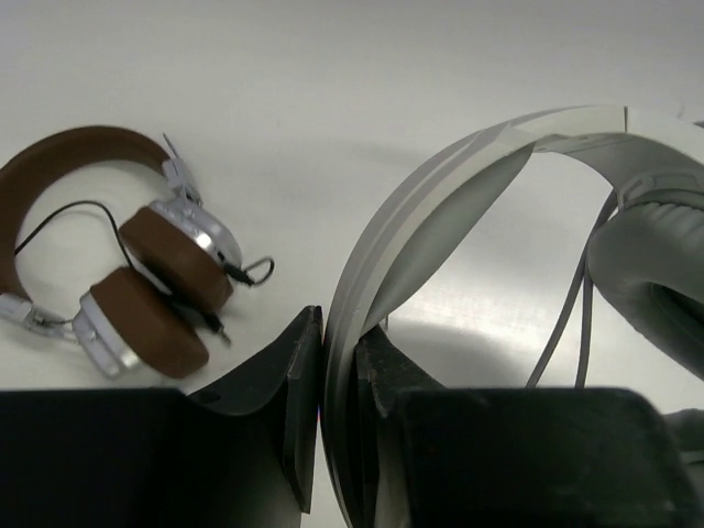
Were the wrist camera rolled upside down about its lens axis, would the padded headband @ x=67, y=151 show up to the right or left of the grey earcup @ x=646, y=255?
right
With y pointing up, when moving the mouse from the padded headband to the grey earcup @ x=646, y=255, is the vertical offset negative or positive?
negative
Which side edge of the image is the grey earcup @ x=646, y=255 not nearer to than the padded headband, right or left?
left
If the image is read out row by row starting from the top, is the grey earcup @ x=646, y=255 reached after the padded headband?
yes
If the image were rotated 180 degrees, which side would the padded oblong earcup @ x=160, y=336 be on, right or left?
right
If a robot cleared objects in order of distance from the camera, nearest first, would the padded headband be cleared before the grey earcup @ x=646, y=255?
no
